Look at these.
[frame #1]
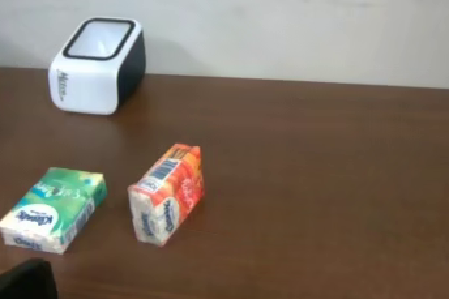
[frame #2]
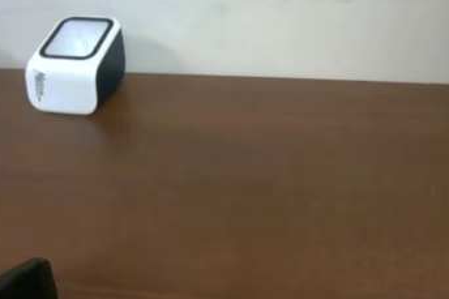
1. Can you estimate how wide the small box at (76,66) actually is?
11.9 centimetres
